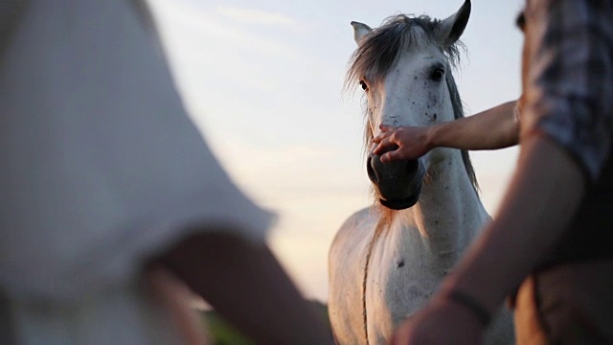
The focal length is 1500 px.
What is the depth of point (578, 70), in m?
2.156
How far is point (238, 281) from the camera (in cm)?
200.5
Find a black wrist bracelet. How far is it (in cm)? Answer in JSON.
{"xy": [471, 306], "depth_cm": 205.6}
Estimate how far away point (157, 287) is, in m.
2.034
